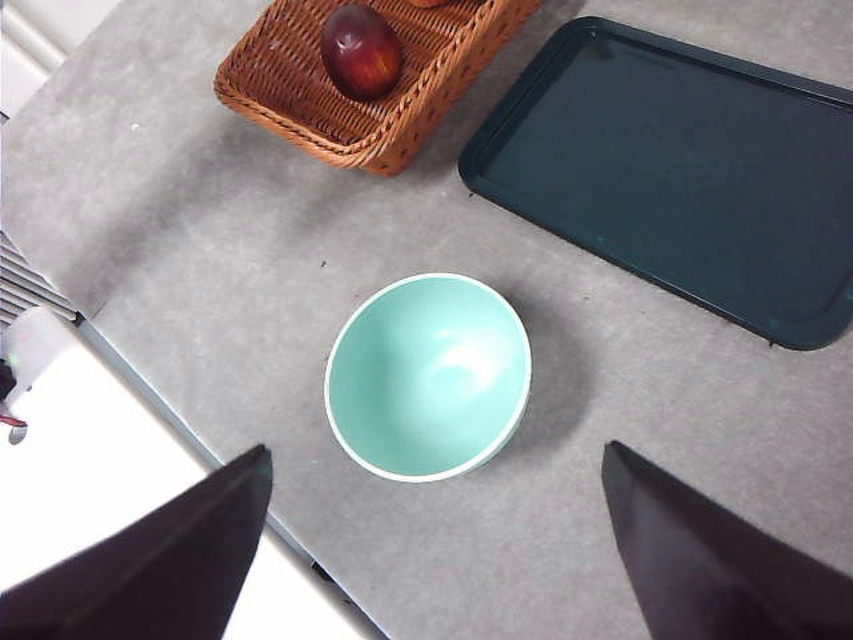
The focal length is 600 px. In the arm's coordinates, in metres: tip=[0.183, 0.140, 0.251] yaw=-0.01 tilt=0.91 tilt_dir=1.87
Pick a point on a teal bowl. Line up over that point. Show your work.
Teal bowl: pixel (428, 372)
Going straight down, the gripper lands at: (592, 570)
Offset right in the picture ≈ -0.089 m
Offset up in the picture ≈ 0.118 m
Picture right, in the arm's axes = (cos(yaw), sin(yaw)) = (cos(-0.01), sin(-0.01)) = (1.000, -0.010)
Picture up, in the arm's axes = (-sin(yaw), cos(yaw)) = (0.010, 1.000)
Move = offset right × picture right + offset up × picture up = -0.089 × (1.000, -0.010) + 0.118 × (0.010, 1.000) = (-0.088, 0.119) m
Target = tip + move = (0.183, 0.140) + (-0.088, 0.119) = (0.095, 0.259) m
Length of the move = √((-0.088)² + 0.119²) = 0.148 m
Lined up already (within 0.02 m)? 0.148 ≥ 0.02, so no
